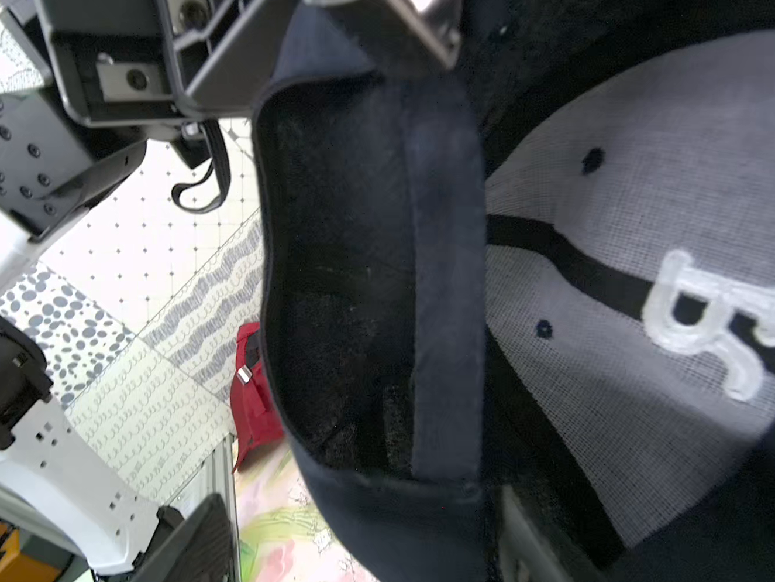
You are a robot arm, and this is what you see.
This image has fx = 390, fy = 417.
What's the planar correction from the current tool axis to the silver buckle seen at [399, 13]? Use a full sentence.
Along its own axes, the gripper should go toward the silver buckle seen at [399, 13] by 0.5 cm to the right and 9.5 cm up.
